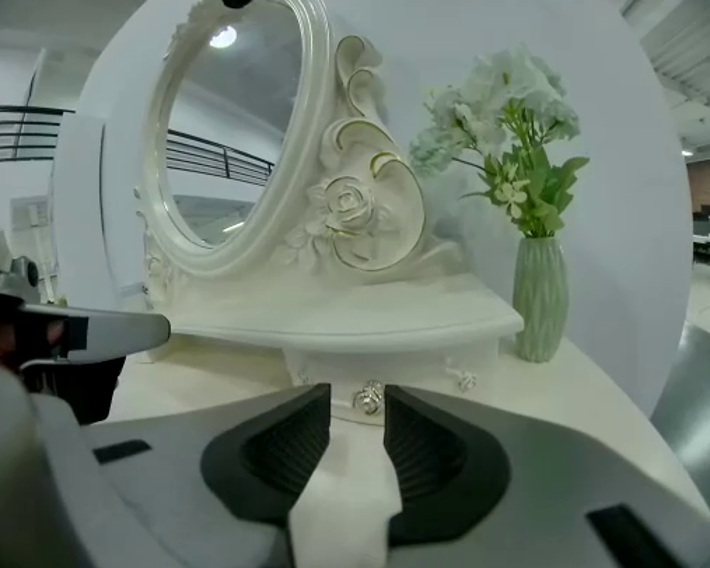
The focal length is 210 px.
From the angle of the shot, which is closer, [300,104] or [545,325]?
[545,325]

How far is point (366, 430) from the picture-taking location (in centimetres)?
14.7

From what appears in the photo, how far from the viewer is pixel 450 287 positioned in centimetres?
18.5

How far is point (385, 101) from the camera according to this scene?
0.666ft

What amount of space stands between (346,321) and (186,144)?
4.89 meters

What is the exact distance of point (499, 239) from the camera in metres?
0.24

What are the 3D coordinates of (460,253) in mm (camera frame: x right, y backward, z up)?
(116, -219, 33)

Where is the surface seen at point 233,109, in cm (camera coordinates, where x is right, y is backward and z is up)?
(-250.1, -321.6, 358.4)

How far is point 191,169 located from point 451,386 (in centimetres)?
491.4

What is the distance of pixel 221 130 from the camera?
10.440 ft

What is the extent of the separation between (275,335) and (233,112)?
5.31m

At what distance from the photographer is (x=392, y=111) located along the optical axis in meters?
0.20

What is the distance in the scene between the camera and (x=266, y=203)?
10.04 inches

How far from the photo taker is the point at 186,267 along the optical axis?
34.0 cm

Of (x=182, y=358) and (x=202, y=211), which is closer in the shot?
(x=182, y=358)

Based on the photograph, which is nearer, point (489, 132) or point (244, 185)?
point (489, 132)

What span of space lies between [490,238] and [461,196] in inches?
2.65

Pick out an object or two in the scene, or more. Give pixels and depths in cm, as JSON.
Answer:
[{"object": "little white drawer", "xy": [328, 368], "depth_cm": 15.4}, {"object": "raised white shelf", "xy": [363, 316], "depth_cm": 14.9}]
